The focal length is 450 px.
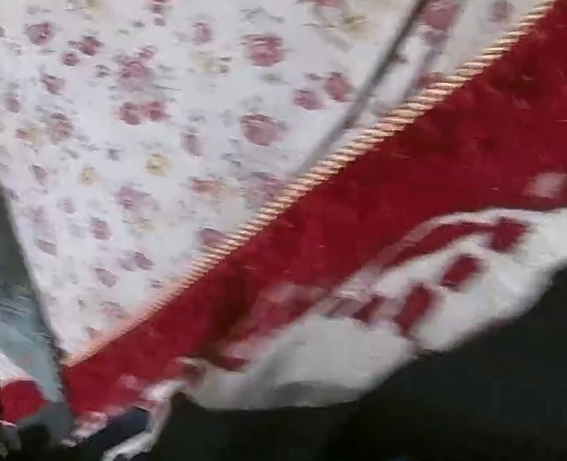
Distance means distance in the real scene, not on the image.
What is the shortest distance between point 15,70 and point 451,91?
1.359 feet

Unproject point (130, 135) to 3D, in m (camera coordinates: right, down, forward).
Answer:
(-0.134, -0.090, 0.387)

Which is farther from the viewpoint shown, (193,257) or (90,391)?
(90,391)

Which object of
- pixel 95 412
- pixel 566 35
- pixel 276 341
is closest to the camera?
pixel 566 35

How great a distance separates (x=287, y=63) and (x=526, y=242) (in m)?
0.20

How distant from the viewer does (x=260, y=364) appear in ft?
0.88

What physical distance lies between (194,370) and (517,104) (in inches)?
12.49

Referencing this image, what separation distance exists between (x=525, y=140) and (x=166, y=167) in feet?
0.91

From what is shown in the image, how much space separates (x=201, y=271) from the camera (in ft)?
1.33

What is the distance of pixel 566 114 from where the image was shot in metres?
0.20

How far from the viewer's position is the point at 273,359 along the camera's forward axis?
0.26 metres

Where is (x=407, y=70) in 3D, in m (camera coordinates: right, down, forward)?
(0.076, -0.104, 0.267)

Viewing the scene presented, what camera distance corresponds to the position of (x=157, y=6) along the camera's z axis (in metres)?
0.33

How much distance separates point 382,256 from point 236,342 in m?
0.14

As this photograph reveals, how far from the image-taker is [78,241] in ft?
1.56

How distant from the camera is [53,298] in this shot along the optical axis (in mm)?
550

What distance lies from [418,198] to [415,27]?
0.357ft

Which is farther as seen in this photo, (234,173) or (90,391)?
(90,391)

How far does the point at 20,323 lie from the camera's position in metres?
0.56

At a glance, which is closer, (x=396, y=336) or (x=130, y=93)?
(x=396, y=336)

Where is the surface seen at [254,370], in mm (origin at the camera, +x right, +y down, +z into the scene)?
(-18, 87, 271)

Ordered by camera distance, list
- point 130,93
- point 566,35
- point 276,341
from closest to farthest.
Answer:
point 566,35, point 276,341, point 130,93

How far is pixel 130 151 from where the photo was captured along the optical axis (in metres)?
0.39
